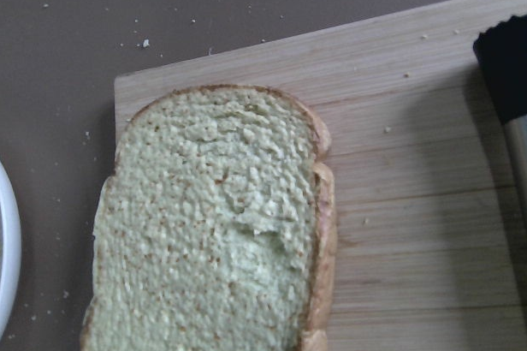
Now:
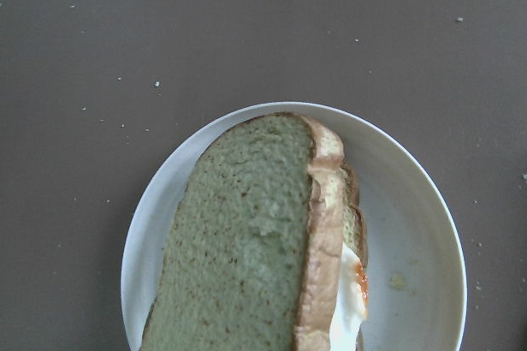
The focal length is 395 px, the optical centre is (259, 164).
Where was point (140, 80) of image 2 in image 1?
out of view
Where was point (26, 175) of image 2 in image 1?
out of view
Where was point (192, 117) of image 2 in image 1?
out of view
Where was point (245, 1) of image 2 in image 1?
out of view
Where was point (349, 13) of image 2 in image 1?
out of view
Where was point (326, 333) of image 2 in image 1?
moved
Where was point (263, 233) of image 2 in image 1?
moved
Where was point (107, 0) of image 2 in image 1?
out of view
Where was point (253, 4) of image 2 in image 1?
out of view
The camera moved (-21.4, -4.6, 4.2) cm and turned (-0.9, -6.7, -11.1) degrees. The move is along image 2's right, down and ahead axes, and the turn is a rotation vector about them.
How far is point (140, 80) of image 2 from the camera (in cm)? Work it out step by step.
Match in image 1: out of view, so can't triangulate
Estimated depth ≈ 32.4 cm
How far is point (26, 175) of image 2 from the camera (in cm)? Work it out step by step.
Match in image 1: out of view, so can't triangulate
Estimated depth ≈ 34.6 cm
